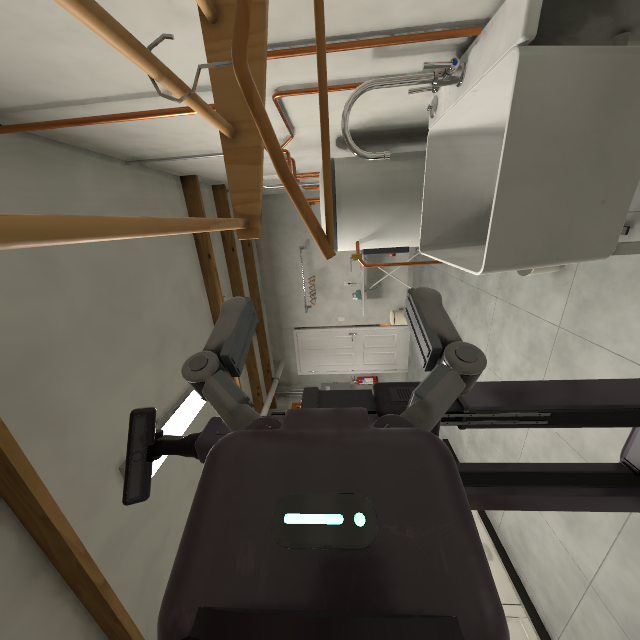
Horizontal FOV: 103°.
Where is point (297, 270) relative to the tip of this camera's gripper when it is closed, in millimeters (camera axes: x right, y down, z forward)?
(-382, -824, 4154)

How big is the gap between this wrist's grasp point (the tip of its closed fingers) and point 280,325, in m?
4.597

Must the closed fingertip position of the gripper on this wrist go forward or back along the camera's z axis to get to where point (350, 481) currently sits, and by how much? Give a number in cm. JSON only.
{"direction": "back", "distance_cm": 7.0}

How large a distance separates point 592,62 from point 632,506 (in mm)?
1227

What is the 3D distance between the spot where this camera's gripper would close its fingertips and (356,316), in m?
4.443

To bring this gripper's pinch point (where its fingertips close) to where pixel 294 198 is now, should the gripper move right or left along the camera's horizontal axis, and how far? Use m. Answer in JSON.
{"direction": "left", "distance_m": 0.034}

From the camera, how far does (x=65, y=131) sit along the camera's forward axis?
3.642 ft

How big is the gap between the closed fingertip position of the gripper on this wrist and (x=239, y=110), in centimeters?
49.2

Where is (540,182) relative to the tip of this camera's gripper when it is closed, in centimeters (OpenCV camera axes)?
(52.3, -32.1, 48.8)

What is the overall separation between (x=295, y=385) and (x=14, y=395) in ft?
14.086

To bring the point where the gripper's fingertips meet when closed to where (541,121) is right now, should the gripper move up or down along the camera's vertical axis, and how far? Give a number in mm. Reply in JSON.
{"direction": "up", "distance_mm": 433}

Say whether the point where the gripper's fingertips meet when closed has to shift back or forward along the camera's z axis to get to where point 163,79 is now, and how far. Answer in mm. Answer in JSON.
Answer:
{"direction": "forward", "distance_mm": 145}

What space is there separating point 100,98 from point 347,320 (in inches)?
156.08

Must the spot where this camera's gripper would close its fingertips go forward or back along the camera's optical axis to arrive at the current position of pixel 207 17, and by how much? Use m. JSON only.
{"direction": "forward", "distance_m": 0.265}

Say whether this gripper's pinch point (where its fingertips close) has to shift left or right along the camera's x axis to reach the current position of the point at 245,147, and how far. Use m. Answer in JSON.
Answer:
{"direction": "left", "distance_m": 0.137}

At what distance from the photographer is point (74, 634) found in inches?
47.18

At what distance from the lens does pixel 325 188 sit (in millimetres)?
295

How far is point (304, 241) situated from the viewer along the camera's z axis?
13.442 feet

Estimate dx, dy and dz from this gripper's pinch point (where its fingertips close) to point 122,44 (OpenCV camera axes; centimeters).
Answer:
(-16.9, -22.3, 9.3)

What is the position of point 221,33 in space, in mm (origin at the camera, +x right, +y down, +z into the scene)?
(-155, -450, 400)
